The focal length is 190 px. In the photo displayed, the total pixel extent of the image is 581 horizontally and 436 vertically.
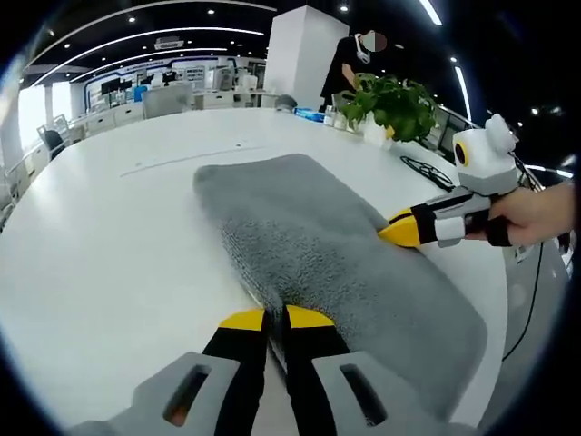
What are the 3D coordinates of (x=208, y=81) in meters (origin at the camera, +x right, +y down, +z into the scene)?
(-1.395, -2.562, 2.639)

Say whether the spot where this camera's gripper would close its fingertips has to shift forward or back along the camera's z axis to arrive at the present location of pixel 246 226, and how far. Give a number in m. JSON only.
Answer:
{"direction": "forward", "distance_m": 0.023}

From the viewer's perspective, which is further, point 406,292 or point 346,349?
point 406,292

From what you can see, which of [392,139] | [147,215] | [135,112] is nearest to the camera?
[147,215]

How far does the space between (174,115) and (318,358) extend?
0.886 m

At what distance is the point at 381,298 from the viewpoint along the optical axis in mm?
116

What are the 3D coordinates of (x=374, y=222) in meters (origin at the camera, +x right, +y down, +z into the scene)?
(0.097, 0.002, 0.192)

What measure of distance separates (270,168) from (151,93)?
7.370ft

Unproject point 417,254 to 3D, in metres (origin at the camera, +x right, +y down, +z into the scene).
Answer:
(0.142, 0.036, 0.168)

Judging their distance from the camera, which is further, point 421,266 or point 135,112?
point 135,112

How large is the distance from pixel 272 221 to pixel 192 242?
7.6cm

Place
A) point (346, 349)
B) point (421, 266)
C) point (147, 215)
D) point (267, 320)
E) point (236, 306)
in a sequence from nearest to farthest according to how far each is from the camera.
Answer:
point (346, 349), point (267, 320), point (236, 306), point (421, 266), point (147, 215)

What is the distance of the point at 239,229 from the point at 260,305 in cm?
6.0

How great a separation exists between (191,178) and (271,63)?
391.0 cm

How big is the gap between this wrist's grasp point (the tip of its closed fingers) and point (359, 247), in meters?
0.073

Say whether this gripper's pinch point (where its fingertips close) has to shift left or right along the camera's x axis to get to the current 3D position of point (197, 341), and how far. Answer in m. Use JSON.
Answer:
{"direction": "left", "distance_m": 0.053}

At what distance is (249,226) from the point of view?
5.80 inches

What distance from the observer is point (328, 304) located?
11.3 centimetres

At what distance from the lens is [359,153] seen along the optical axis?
46.1 cm

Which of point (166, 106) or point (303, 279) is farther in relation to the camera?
point (166, 106)

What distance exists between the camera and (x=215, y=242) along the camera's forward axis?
0.533 ft

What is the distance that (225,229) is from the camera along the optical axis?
146 millimetres

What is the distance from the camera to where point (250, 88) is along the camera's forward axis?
2376 millimetres

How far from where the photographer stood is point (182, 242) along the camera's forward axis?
0.513ft

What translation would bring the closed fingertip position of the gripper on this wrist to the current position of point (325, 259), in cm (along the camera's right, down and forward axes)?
(3.2, -2.3, 0.9)

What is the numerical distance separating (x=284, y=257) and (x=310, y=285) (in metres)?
0.027

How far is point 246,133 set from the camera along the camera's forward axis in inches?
17.57
